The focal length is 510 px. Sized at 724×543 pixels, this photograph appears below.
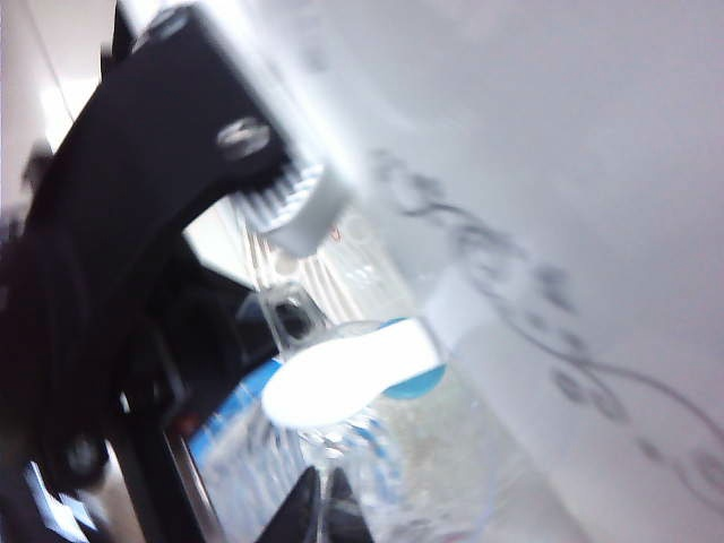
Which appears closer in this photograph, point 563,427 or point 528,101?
point 528,101

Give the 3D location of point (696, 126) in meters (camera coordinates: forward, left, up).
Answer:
(0.047, -0.030, 0.013)

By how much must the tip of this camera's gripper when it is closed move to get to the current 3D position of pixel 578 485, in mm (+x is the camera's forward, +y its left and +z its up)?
(5, -50, -5)

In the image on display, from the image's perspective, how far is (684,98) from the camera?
0.153 ft

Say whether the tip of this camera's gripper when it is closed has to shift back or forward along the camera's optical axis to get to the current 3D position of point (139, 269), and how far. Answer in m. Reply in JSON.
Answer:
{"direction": "forward", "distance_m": 0.027}

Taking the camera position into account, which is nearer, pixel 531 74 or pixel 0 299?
pixel 531 74

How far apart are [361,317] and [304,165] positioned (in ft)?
0.876

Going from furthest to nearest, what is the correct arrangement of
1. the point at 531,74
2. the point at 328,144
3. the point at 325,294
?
the point at 325,294 → the point at 328,144 → the point at 531,74

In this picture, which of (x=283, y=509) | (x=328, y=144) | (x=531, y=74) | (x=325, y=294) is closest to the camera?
(x=531, y=74)

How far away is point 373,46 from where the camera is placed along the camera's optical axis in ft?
0.295

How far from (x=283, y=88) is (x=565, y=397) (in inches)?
3.42

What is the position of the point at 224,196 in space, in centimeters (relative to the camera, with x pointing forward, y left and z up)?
(11.1, 3.1, 1.6)

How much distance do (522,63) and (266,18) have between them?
0.081 meters

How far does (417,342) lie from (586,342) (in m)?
0.069

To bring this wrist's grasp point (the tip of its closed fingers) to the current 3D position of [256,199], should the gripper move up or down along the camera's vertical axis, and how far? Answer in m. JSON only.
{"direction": "up", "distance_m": 0.052}

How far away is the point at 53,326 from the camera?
12.7 centimetres

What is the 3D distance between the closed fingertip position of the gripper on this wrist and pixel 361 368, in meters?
0.042

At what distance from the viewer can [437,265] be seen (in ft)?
0.355

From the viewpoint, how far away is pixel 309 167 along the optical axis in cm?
10.9

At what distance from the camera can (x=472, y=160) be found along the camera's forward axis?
0.079m

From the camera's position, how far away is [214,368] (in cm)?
15.1

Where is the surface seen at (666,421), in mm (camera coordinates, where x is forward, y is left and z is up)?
(68, -39, -20)

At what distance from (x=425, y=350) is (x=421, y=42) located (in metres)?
0.085

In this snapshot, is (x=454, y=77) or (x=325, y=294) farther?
(x=325, y=294)

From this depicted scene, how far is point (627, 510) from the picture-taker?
9.0cm

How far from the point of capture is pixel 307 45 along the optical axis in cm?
11.2

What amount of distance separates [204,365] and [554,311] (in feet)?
0.347
